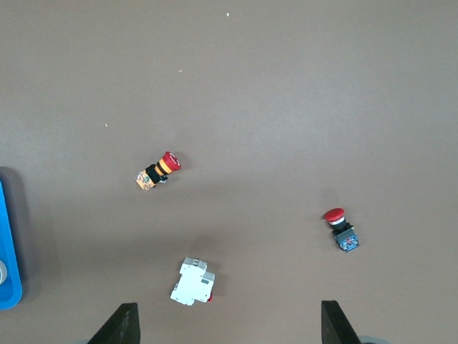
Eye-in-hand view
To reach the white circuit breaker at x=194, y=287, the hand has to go left.
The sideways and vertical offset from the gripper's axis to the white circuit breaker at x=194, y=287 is 8.9 cm left and 15.8 cm down.
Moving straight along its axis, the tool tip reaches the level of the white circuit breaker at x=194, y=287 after 39.2 cm.
